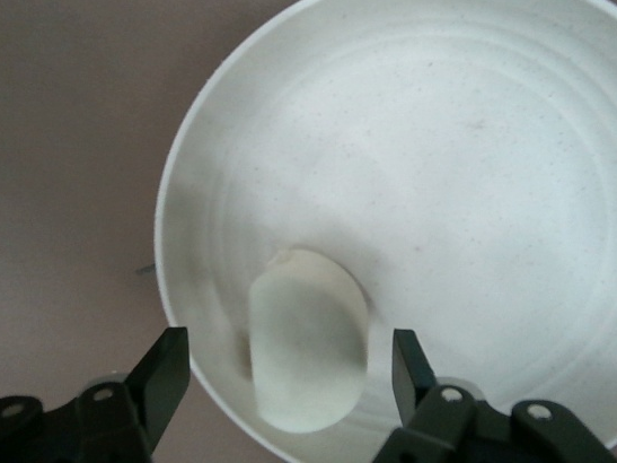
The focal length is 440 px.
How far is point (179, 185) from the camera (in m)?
0.16
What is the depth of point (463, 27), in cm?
14.9
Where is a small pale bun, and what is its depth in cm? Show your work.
Position in the image: (305, 356)
Edge pixels: (309, 250), (309, 433)
Apparent size = 433 - 250 = 183 px
Actual size: about 6.9 cm
Depth = focal length * actual size / apparent size = 440 * 6.9 / 183 = 16.6 cm
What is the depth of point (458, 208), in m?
0.17
